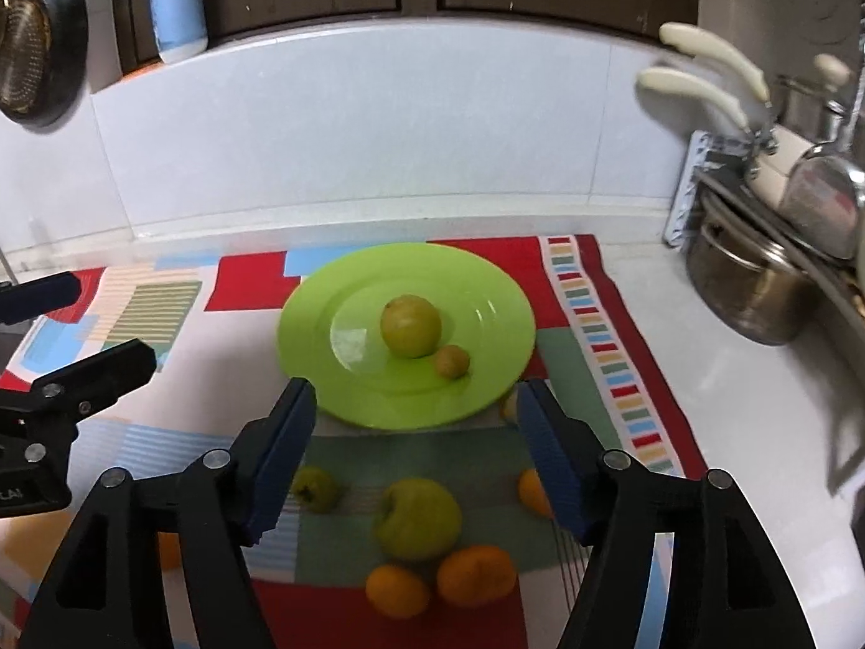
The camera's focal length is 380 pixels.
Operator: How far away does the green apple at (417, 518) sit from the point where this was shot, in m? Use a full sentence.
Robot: The distance from the camera to the green apple at (417, 518) is 0.170 m.
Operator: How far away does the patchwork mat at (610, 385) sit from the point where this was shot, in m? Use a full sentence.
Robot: The distance from the camera to the patchwork mat at (610, 385) is 0.279 m.
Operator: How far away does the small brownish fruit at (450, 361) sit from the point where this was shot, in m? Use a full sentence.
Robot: The distance from the camera to the small brownish fruit at (450, 361) is 0.279 m.
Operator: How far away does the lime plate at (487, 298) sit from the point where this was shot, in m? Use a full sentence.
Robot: The distance from the camera to the lime plate at (487, 298) is 0.350 m.
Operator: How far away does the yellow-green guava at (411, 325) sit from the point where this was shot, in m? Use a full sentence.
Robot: The distance from the camera to the yellow-green guava at (411, 325) is 0.287 m.
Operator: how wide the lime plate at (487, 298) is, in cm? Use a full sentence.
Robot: From the image, the width of the lime plate at (487, 298) is estimated at 21.6 cm.
